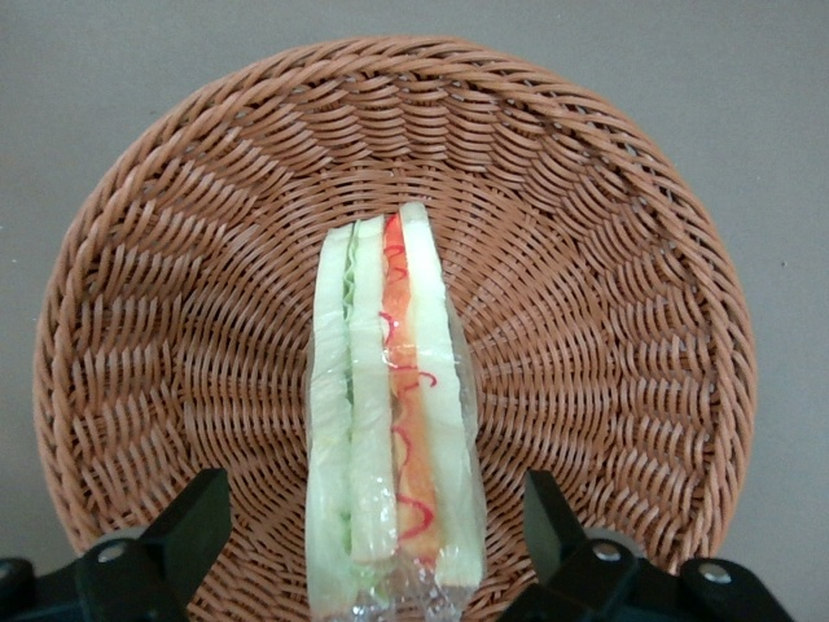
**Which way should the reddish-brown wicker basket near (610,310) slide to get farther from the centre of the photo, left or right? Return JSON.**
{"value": "right"}

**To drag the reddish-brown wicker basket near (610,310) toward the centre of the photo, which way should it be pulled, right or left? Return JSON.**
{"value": "left"}

